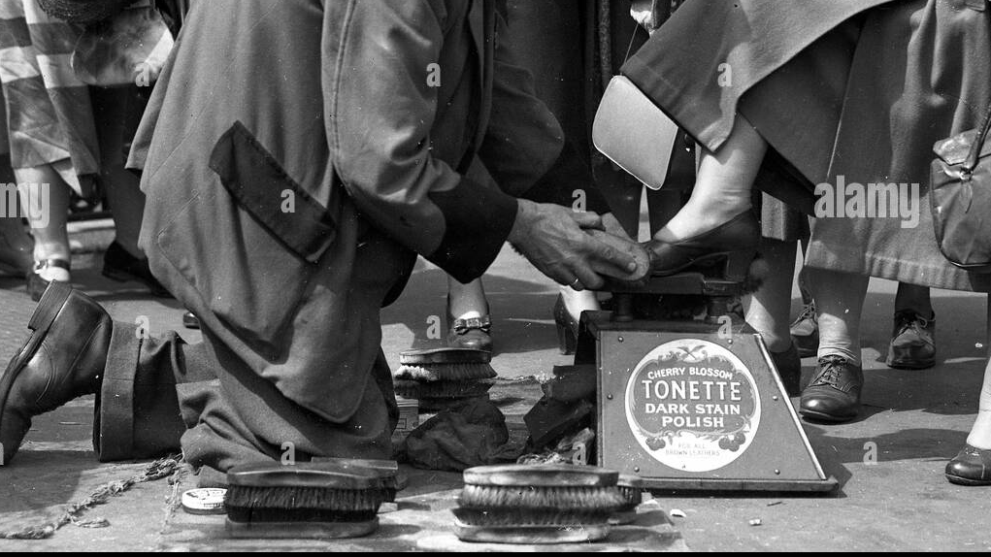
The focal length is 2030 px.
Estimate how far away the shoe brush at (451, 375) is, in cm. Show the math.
Edges: (394, 384), (496, 373)
Real span across the line of sight ≈ 25.1 cm
Span in the image = √((496 − 394)² + (384 − 373)²) = 103 px
Depth = focal length × real span / span in the image = 2030 × 25.1 / 103 = 494.7 cm
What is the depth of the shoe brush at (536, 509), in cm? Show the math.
Edges: (456, 504), (639, 504)
Real span across the line of sight ≈ 34.2 cm
Span in the image = 639 − 456 = 183 px
Depth = focal length × real span / span in the image = 2030 × 34.2 / 183 = 379.4 cm
